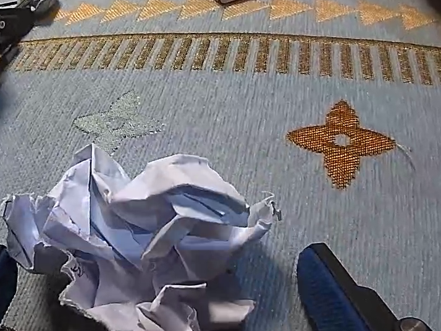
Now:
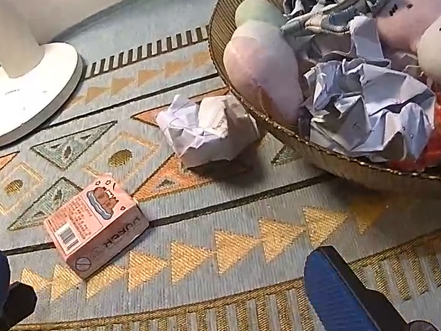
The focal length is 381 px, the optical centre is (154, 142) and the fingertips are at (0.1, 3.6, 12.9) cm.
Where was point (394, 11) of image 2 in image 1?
out of view
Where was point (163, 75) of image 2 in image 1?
out of view
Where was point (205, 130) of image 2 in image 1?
out of view
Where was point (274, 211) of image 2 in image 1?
[411, 3]
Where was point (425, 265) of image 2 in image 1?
out of view
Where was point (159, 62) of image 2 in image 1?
out of view
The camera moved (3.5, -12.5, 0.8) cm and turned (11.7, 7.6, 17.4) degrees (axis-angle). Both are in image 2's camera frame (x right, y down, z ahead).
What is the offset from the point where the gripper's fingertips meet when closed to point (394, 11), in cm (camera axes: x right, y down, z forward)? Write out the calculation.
Match in image 1: out of view, so can't triangulate
Depth ≈ 17.6 cm
Right of the camera ≈ 13.6 cm
Down from the camera ≈ -7.5 cm
From the fingertips = (right, down, depth) − fingertips = (13.6, -7.5, 17.6) − (0.1, 3.6, 12.9) = (13.5, -11.1, 4.7) cm
Between the fingers? no
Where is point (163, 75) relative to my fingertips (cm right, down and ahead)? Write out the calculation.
Match in image 1: out of view, so can't triangulate
Depth ≈ 34.1 cm
Right of the camera = (x − centre x) × depth ÷ focal length = (163 − 154) × 34.1 ÷ 381 = 0.8 cm
Down from the camera = (y − centre y) × depth ÷ focal length = (75 − 142) × 34.1 ÷ 381 = -6.0 cm
From the fingertips = (right, down, depth) − fingertips = (0.8, -6.0, 34.1) − (0.1, 3.6, 12.9) = (0.7, -9.6, 21.2) cm
Between the fingers? no
